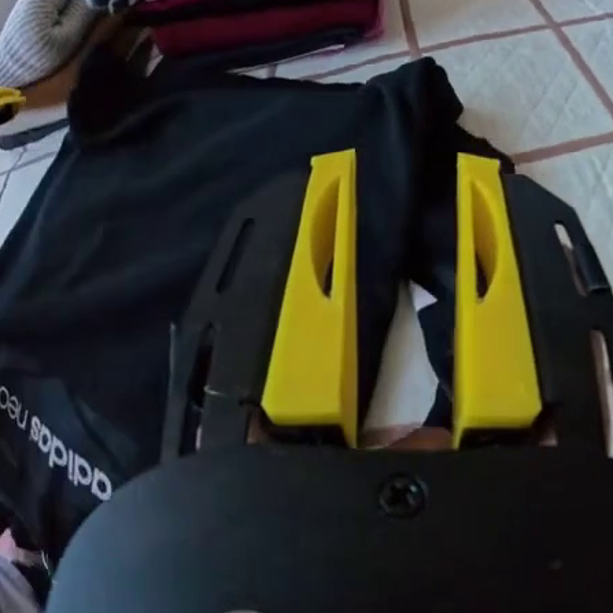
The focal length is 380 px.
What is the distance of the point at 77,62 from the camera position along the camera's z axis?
1.466ft

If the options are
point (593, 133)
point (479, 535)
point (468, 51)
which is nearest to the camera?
point (479, 535)

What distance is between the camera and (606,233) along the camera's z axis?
22.6 centimetres

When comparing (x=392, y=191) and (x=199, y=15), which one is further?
(x=199, y=15)

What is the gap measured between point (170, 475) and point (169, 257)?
31.3 cm

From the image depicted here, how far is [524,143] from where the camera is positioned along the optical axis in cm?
27.4

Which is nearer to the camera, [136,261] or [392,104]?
[392,104]

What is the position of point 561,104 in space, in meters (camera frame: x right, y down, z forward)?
(0.236, -0.184, 0.270)

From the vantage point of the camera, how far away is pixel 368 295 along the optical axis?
26.0 cm

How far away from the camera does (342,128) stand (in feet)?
0.954

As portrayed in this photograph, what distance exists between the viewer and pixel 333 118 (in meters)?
0.295

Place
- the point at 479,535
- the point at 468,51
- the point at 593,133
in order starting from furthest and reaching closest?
the point at 468,51, the point at 593,133, the point at 479,535

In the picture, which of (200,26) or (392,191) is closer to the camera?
(392,191)

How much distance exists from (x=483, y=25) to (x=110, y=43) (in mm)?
547

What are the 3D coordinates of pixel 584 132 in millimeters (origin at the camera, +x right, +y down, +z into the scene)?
(245, -148, 254)

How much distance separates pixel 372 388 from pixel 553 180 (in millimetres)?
219

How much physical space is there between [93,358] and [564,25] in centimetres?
62.8

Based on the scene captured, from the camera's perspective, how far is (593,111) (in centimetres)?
25.5

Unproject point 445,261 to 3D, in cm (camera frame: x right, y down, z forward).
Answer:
(9.3, -2.9, 24.7)

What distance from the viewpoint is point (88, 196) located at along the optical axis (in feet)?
1.435

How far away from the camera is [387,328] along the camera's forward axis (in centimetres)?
26.4

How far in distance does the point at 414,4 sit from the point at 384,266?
0.405 metres

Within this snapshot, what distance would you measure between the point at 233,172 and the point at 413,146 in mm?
178
